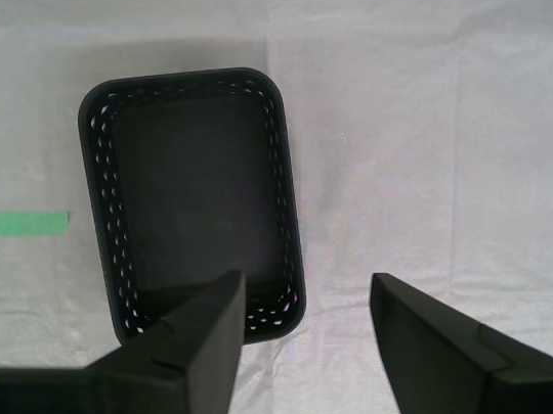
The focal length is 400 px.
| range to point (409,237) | 354mm |
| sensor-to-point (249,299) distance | 336mm |
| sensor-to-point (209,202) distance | 325mm |
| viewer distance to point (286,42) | 324mm |
